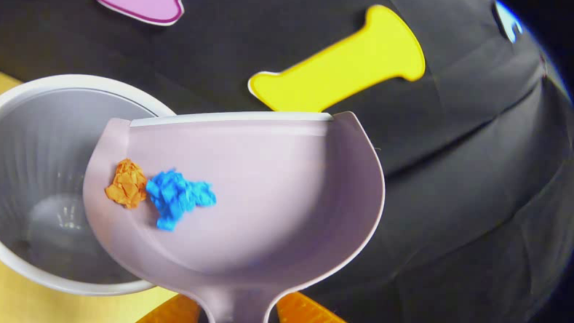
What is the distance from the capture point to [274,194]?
0.547 ft

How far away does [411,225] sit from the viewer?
2.050 ft

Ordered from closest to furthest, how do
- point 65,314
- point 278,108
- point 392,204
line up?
1. point 65,314
2. point 278,108
3. point 392,204

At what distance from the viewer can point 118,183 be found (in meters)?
0.138

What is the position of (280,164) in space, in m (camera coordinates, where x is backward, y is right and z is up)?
(-0.177, -0.005, -0.003)

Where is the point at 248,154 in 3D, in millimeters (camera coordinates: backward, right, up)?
(-176, -29, 6)

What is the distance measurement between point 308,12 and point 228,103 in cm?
21.5

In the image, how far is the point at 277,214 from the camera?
0.161 meters

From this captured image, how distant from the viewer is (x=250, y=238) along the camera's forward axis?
0.150m

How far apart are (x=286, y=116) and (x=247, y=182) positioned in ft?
0.229

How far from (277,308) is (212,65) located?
345 millimetres

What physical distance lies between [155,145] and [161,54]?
21.8cm

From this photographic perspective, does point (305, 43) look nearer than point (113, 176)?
No

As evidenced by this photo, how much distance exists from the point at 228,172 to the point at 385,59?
309 mm

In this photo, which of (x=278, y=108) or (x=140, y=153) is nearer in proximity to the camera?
(x=140, y=153)

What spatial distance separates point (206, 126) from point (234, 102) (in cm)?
20.7

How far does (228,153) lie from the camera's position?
0.570 ft

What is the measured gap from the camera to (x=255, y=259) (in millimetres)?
142

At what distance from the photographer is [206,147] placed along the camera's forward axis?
6.82 inches

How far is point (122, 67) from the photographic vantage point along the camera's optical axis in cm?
28.3

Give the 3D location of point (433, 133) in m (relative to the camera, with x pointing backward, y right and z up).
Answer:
(-0.481, 0.361, 0.084)

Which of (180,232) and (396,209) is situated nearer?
(180,232)

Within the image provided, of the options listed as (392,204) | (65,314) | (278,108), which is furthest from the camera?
(392,204)
